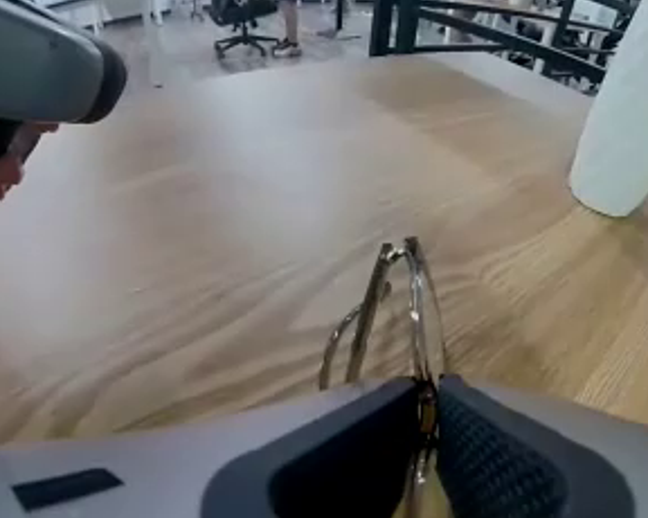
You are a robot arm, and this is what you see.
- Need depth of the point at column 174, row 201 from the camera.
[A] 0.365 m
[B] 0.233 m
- [B] 0.233 m
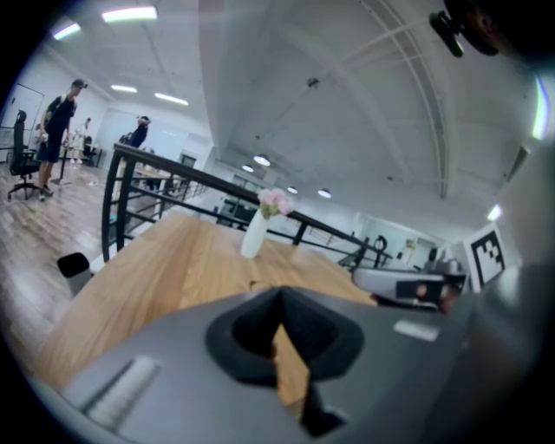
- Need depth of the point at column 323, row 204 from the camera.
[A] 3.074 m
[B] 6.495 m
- [B] 6.495 m
